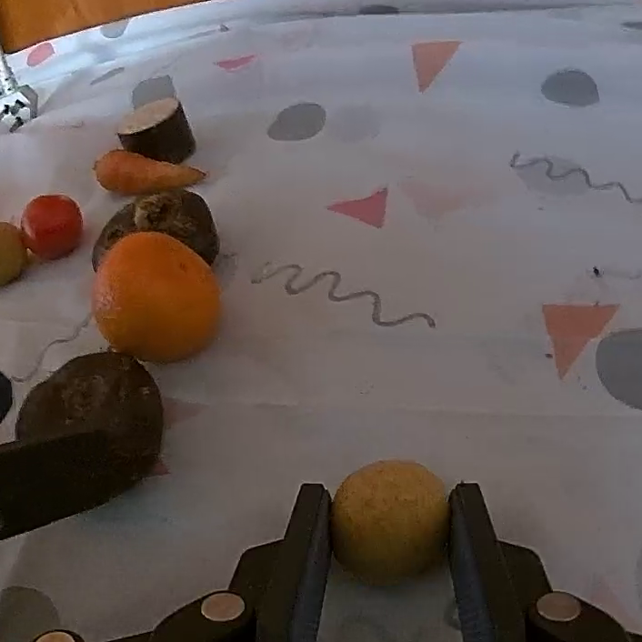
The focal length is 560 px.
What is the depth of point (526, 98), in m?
0.258
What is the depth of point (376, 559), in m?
0.109
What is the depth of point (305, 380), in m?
0.159
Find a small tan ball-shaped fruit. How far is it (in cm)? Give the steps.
Location: (392, 514)
Endpoints: (390, 460), (390, 582)
Size in pixels = 582 - 460 = 122 px
Physical size ≈ 2.6 cm
Depth = focal length · physical size / size in pixels = 560 · 2.6 / 122 = 11.9 cm
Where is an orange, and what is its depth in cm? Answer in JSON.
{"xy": [155, 296], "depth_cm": 14.8}
